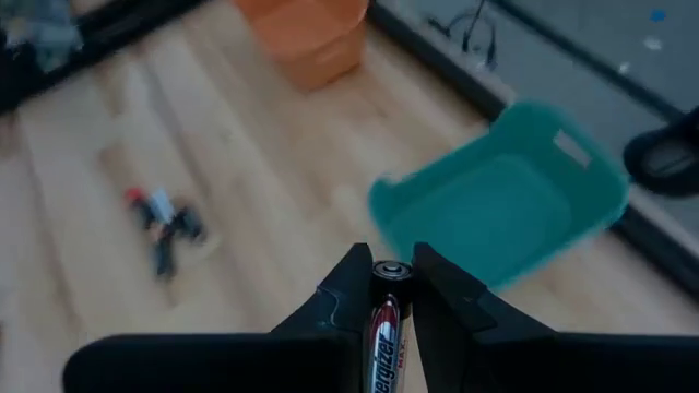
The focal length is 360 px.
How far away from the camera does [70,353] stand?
0.927ft

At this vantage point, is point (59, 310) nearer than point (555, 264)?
No

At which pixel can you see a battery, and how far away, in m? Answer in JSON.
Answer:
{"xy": [383, 328], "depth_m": 0.087}

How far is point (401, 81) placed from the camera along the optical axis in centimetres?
35.3

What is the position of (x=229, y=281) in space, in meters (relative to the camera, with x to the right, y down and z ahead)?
(-0.099, 0.067, 0.290)

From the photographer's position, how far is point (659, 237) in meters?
0.244

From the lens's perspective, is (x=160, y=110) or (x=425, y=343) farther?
(x=160, y=110)

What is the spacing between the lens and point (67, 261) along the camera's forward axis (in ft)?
1.046

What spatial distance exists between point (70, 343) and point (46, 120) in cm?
26.4

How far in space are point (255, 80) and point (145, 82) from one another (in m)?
0.134

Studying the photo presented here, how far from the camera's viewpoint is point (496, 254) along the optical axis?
267 millimetres

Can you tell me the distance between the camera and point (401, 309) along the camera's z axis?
90mm

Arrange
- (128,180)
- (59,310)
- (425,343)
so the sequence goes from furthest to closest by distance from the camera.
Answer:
(128,180)
(59,310)
(425,343)

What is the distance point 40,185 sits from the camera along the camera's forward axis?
0.361m

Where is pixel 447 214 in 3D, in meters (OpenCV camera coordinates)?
(0.077, 0.012, 0.284)

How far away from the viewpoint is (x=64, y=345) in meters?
0.286

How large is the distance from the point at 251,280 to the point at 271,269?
0.018 meters

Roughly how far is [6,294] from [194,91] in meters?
0.255
